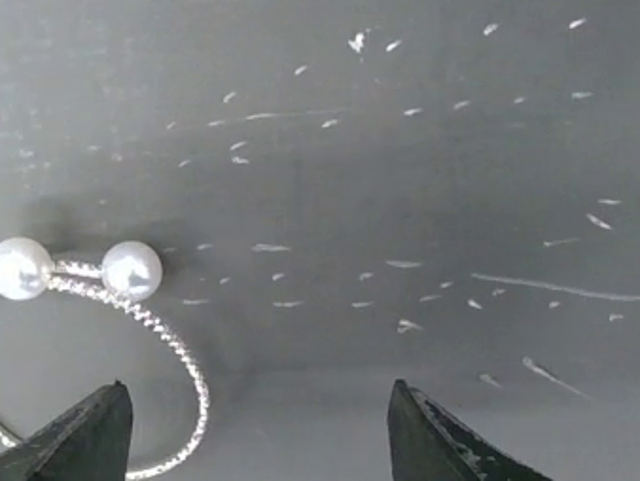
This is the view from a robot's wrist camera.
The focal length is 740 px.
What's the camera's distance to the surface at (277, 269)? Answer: 0.147 m.
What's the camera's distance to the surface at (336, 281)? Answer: 0.148 m.
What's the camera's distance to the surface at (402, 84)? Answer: 0.132 m.
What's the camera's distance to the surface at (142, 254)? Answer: 0.141 m.
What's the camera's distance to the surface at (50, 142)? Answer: 0.136 m.
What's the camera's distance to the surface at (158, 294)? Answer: 0.149 m.
